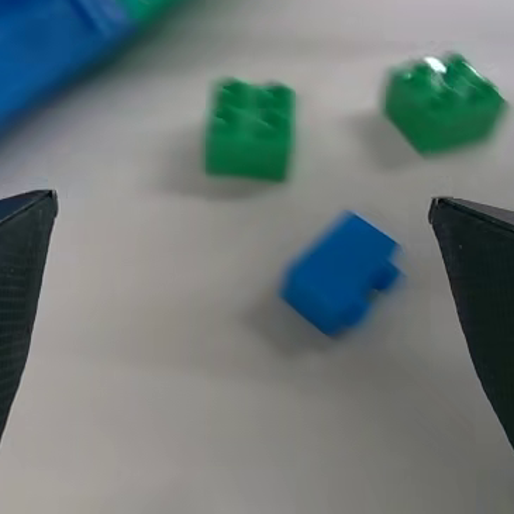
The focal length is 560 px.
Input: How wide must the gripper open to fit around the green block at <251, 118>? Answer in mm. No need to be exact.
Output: 31 millimetres.
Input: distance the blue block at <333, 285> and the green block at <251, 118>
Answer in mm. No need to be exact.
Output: 72 millimetres.
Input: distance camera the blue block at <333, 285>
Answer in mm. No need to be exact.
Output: 161 millimetres.
